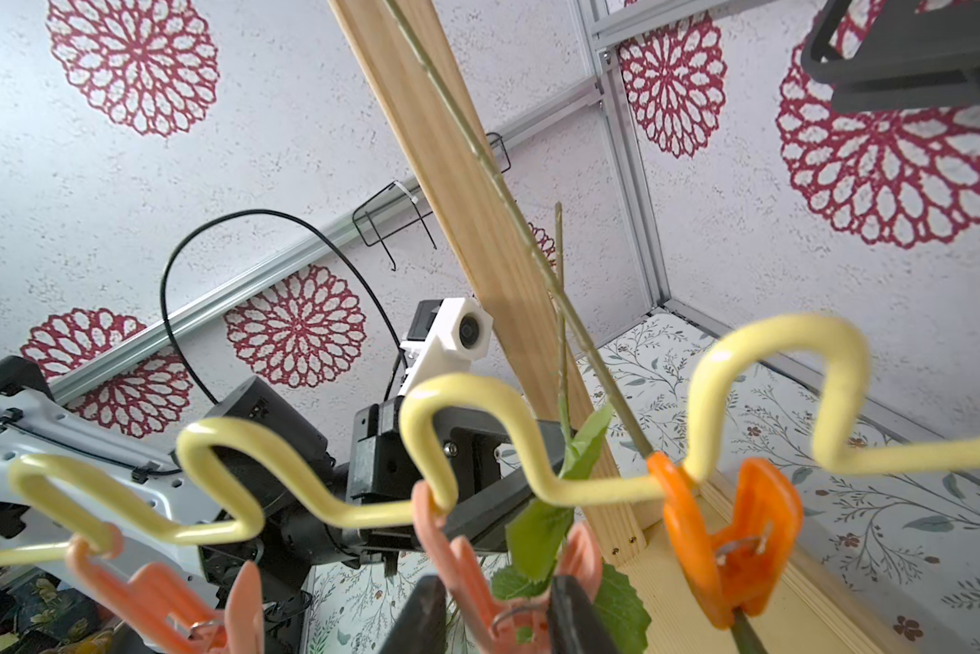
claw tip to the pink clothespin at pixel column 519, row 643 distance: 0.7 in.
